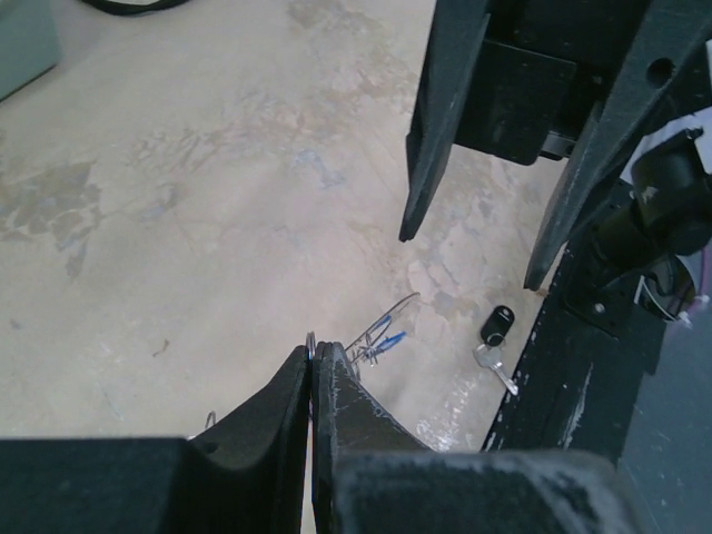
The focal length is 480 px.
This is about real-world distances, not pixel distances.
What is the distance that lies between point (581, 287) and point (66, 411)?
47.4cm

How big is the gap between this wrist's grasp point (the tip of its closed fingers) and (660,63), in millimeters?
143

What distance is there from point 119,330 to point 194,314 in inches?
2.32

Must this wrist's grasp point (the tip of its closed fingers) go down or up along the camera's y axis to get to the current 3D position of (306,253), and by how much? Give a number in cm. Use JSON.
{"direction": "up", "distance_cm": 3.9}

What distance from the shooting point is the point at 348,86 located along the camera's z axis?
551 mm

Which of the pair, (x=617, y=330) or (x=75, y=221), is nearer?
(x=75, y=221)

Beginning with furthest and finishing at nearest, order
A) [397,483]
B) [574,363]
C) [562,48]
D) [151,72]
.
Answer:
[151,72] > [574,363] > [562,48] > [397,483]

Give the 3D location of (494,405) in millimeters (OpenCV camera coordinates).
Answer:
(123, 123, 425)

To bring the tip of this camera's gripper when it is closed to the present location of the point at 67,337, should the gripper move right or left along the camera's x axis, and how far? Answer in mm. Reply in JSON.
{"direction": "left", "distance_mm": 216}

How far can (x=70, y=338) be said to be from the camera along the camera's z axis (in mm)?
368

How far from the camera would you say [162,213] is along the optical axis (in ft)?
1.415

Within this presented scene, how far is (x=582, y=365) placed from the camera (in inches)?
17.96

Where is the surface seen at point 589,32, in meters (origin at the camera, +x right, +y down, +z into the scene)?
(0.086, -0.087, 0.178)

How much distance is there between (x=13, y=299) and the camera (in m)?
0.371

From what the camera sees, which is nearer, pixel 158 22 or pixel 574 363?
pixel 574 363

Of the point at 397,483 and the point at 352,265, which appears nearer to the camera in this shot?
the point at 397,483

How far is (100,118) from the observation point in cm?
45.9

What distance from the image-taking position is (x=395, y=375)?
41.6cm

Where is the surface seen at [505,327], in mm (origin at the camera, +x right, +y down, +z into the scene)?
(142, 58, 457)

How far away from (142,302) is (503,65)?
32.9cm

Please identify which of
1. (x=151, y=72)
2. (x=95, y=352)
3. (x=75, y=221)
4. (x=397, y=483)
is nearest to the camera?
(x=397, y=483)

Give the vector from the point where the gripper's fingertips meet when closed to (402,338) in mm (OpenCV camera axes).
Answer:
(53, 39, 285)

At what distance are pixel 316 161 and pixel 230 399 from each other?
25.2 centimetres

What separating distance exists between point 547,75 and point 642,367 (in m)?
0.385

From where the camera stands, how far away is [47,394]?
0.348 meters

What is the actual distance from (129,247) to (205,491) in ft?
1.358

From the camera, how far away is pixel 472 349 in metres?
0.444
